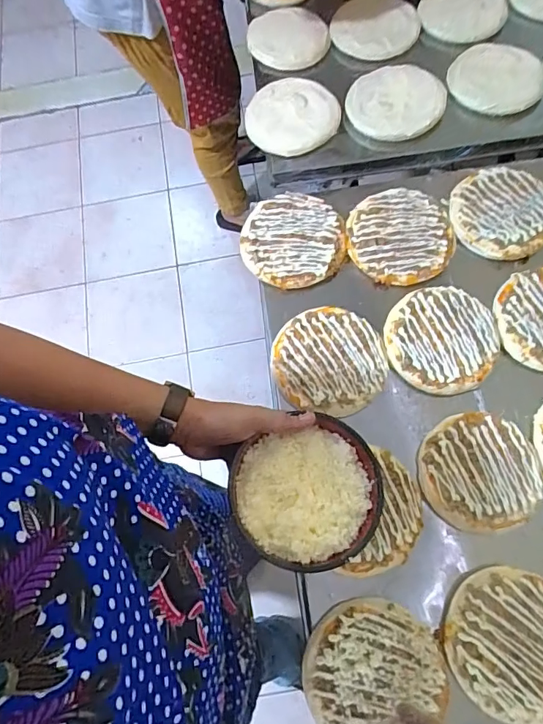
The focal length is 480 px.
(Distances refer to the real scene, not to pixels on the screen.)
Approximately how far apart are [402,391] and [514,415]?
158 millimetres

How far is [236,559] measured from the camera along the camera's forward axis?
0.53m

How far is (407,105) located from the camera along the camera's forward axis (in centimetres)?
78.1

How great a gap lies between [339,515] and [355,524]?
0.02 m

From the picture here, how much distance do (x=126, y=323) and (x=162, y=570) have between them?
1378 millimetres

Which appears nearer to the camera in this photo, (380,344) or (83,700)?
(83,700)

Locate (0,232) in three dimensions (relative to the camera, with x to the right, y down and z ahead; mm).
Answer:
(-1011, -481, 1774)

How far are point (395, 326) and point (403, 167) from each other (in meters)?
0.31

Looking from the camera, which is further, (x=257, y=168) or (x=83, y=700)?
(x=257, y=168)

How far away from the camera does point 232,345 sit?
1499 millimetres

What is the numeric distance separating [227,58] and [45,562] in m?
1.11

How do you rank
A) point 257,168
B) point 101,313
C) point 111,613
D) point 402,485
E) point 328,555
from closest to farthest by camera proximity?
point 111,613, point 328,555, point 402,485, point 101,313, point 257,168

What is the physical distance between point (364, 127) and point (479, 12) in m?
0.36

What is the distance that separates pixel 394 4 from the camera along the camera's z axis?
88.9 cm

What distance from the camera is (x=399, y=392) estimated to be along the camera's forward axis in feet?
2.09

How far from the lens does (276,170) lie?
0.78m

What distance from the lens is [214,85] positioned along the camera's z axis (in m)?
1.07

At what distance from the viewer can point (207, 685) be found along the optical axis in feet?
0.98

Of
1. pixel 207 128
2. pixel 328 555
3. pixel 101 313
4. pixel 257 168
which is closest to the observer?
pixel 328 555

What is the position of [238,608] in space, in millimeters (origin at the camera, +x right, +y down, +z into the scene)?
(-34, 260, 502)

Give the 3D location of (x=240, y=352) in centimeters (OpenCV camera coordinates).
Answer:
(-9.9, -3.1, 150.8)

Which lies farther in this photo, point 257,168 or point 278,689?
point 257,168

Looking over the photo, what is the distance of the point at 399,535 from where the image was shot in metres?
0.56
